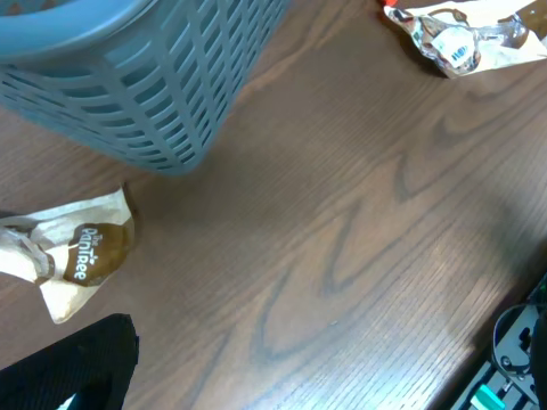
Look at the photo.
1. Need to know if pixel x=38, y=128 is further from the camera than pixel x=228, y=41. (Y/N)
Y.
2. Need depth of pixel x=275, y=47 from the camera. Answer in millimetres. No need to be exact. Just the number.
482
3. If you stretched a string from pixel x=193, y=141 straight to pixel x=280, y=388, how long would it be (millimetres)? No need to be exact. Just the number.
255
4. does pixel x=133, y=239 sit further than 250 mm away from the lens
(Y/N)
Y.
